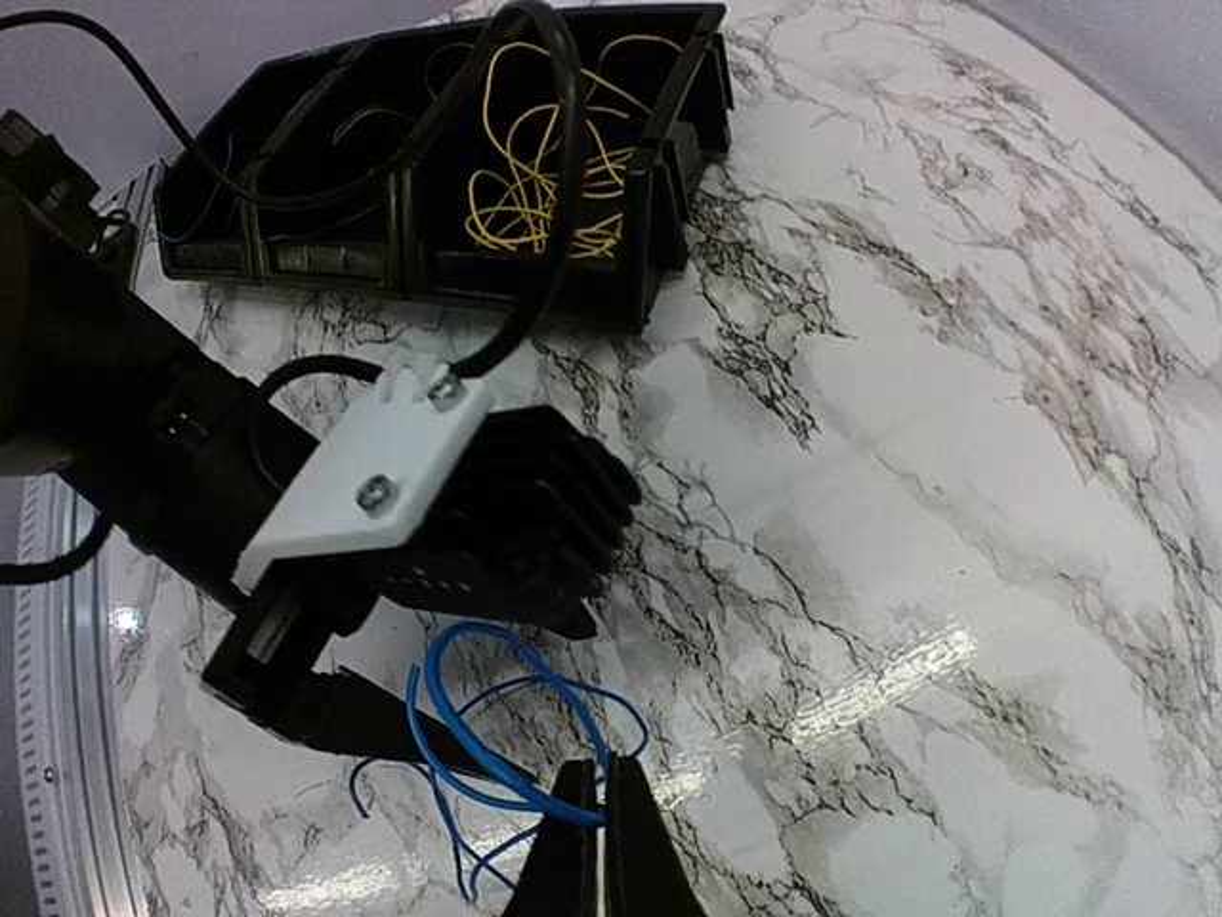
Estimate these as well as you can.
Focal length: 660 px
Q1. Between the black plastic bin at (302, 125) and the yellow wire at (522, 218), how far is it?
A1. ~15.4cm

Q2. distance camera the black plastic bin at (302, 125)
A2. ~32.8cm

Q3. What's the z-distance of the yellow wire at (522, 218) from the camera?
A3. ~31.8cm

